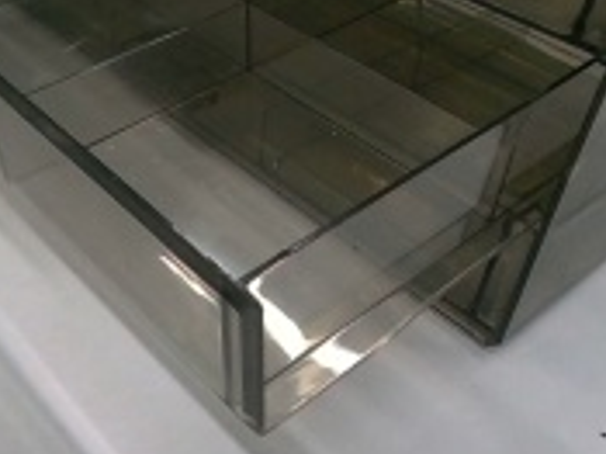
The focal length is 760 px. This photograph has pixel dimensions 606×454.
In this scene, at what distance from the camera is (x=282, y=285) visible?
10.1cm

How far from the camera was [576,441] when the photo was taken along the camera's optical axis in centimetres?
15.6

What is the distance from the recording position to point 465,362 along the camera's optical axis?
17.0 centimetres

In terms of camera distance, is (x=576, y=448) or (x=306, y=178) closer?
(x=576, y=448)

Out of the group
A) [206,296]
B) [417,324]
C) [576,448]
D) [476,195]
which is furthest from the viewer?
[417,324]

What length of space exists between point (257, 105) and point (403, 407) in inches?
3.39

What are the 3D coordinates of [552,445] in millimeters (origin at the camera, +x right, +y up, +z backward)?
(50, -45, -155)

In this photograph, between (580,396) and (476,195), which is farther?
(580,396)

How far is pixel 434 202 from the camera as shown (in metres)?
0.122

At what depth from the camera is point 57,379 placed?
15.4 cm

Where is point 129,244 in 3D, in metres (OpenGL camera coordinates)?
(-0.026, -0.003, -0.113)

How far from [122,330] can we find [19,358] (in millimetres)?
23

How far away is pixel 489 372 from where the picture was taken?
6.61 inches

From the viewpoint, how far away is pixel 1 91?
12.7 cm

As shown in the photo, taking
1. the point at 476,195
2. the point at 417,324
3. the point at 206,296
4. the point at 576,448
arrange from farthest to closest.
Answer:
the point at 417,324
the point at 576,448
the point at 476,195
the point at 206,296

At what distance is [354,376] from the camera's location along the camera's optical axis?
16.3 cm

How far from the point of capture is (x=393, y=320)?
13.1 cm

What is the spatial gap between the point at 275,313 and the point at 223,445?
0.185 feet

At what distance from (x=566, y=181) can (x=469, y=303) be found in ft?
0.133

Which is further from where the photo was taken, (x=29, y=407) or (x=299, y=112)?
(x=299, y=112)

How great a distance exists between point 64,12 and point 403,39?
5.65 inches

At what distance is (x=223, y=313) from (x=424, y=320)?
91 mm

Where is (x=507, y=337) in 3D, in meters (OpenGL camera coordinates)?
(0.046, -0.025, -0.172)
